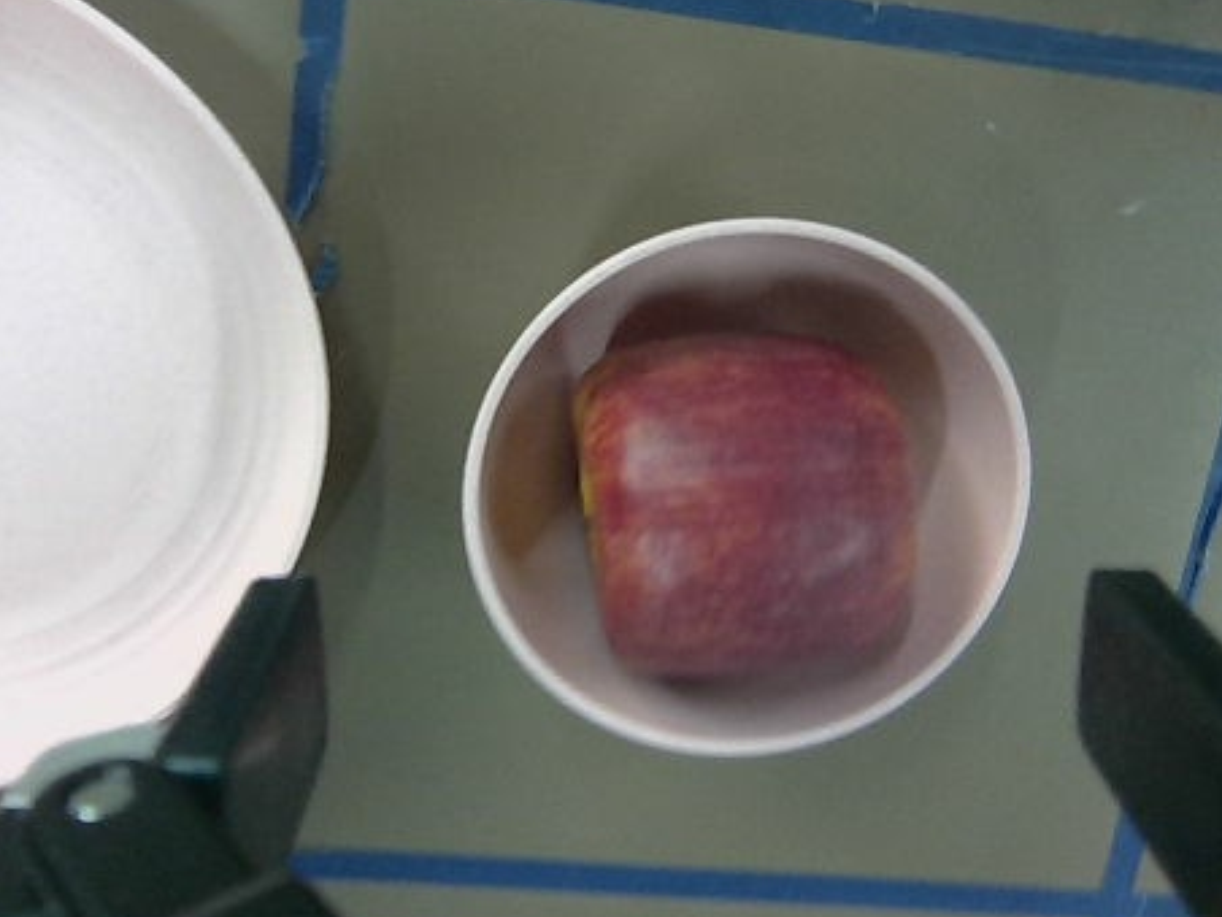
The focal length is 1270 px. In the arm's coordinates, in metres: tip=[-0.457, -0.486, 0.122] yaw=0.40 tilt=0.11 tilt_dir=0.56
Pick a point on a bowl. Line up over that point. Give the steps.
Bowl: pixel (731, 274)
Going straight down, the gripper lands at: (624, 412)
Error right in the picture ≈ 0.027 m
Error up in the picture ≈ 0.021 m
Picture right, in the arm's axes = (cos(yaw), sin(yaw)) = (cos(0.40), sin(0.40)) = (0.921, 0.389)
Picture up, in the arm's axes = (-sin(yaw), cos(yaw)) = (-0.389, 0.921)
Move = error right × picture right + error up × picture up = 0.027 × (0.921, 0.389) + 0.021 × (-0.389, 0.921) = (0.017, 0.030) m
Target = tip + move = (-0.457, -0.486) + (0.017, 0.030) = (-0.440, -0.456) m
Distance to move = √(0.017² + 0.030²) = 0.034 m
Lined up to begin with (within 0.02 m)? 0.034 ≥ 0.02, so no
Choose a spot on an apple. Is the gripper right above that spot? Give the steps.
Apple: pixel (742, 458)
Going straight down, the gripper lands at: (624, 412)
Error right in the picture ≈ 0.022 m
Error up in the picture ≈ -0.008 m
Picture right, in the arm's axes = (cos(yaw), sin(yaw)) = (cos(0.40), sin(0.40)) = (0.921, 0.389)
Picture up, in the arm's axes = (-sin(yaw), cos(yaw)) = (-0.389, 0.921)
Move = error right × picture right + error up × picture up = 0.022 × (0.921, 0.389) + (-0.008) × (-0.389, 0.921) = (0.023, 0.001) m
Target = tip + move = (-0.457, -0.486) + (0.023, 0.001) = (-0.434, -0.485) m
Distance to move = √(0.023² + 0.001²) = 0.023 m
Lined up (within 0.02 m)? 0.023 ≥ 0.02, so no
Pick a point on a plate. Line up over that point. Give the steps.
Plate: pixel (22, 355)
Going straight down, the gripper lands at: (624, 412)
Error right in the picture ≈ -0.133 m
Error up in the picture ≈ 0.005 m
Picture right, in the arm's axes = (cos(yaw), sin(yaw)) = (cos(0.40), sin(0.40)) = (0.921, 0.389)
Picture up, in the arm's axes = (-sin(yaw), cos(yaw)) = (-0.389, 0.921)
Move = error right × picture right + error up × picture up = -0.133 × (0.921, 0.389) + 0.005 × (-0.389, 0.921) = (-0.124, -0.047) m
Target = tip + move = (-0.457, -0.486) + (-0.124, -0.047) = (-0.581, -0.533) m
Distance to move = √((-0.124)² + (-0.047)²) = 0.133 m
Lined up to begin with (within 0.02 m)? 0.133 ≥ 0.02, so no
